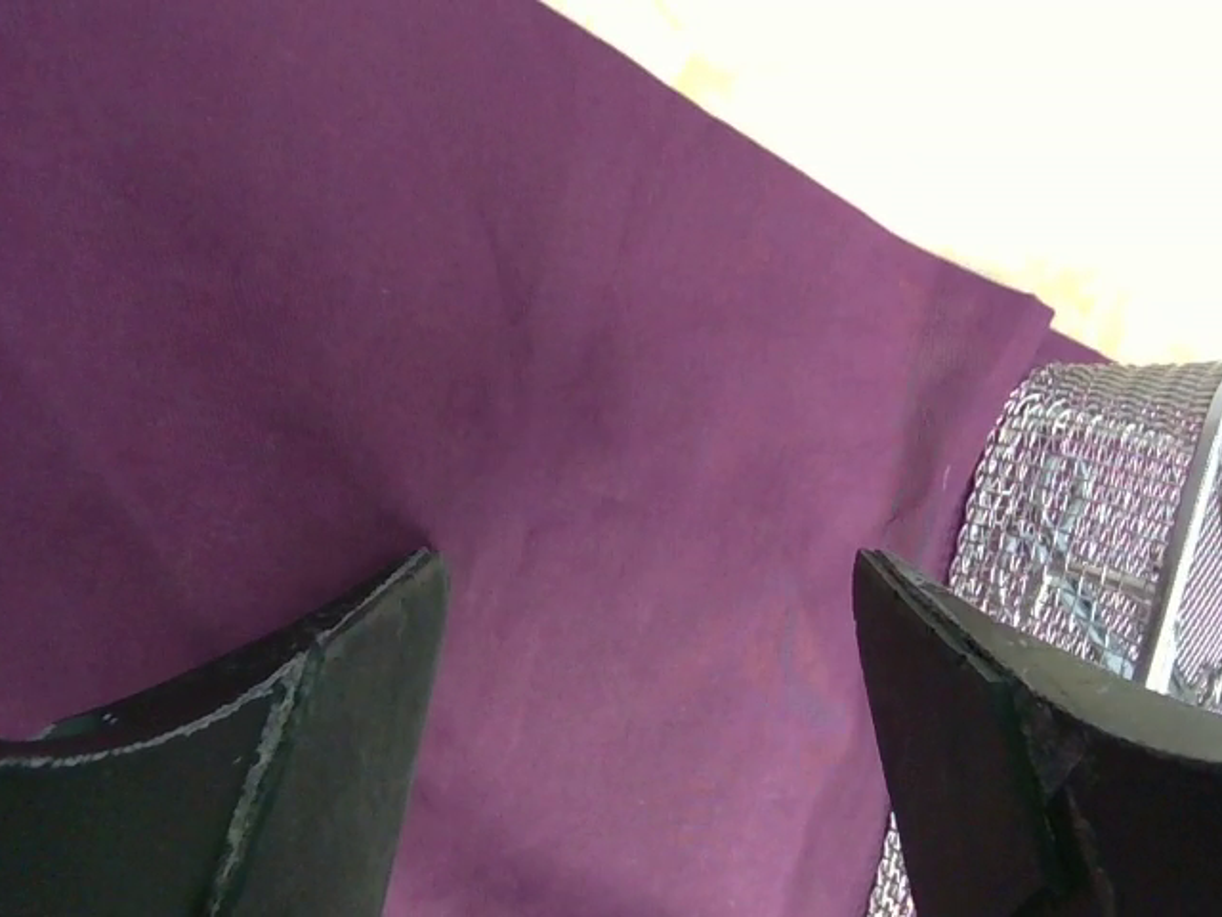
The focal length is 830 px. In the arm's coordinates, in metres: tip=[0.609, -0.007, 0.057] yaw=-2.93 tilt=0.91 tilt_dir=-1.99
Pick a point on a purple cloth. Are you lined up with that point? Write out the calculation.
Purple cloth: at (319, 285)
Going straight down, the gripper lands at: (561, 532)
Gap right in the image ≈ -0.048 m
Gap up in the image ≈ 0.049 m
Image right, in the arm's axes = (cos(yaw), sin(yaw)) = (cos(-2.93), sin(-2.93)) = (-0.978, -0.210)
Image up, in the arm's axes = (-sin(yaw), cos(yaw)) = (0.210, -0.978)
Move = gap right * image right + gap up * image up = -0.048 * (-0.978, -0.210) + 0.049 * (0.210, -0.978) = (0.057, -0.038) m
Target = tip + move = (0.609, -0.007) + (0.057, -0.038) = (0.666, -0.045) m
Distance to move = sqrt(0.057^2 + (-0.038)^2) = 0.069 m
Lined up (within 0.02 m)? 0.069 >= 0.02, so no
